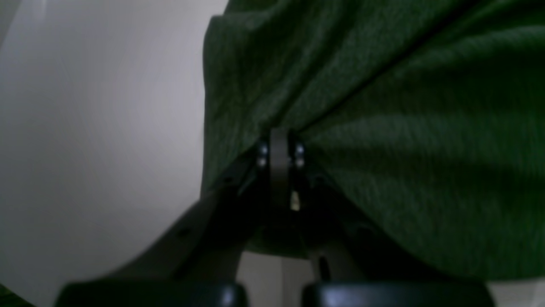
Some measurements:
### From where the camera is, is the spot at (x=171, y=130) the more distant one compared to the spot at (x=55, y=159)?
No

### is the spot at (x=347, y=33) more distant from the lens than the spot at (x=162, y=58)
No

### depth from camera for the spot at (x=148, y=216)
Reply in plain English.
Measured from the camera, the spot at (x=148, y=216) is 5.8 inches away.

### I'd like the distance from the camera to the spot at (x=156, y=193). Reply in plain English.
In this image, the depth of the spot at (x=156, y=193) is roughly 5.8 inches.

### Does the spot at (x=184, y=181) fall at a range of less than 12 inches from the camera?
Yes

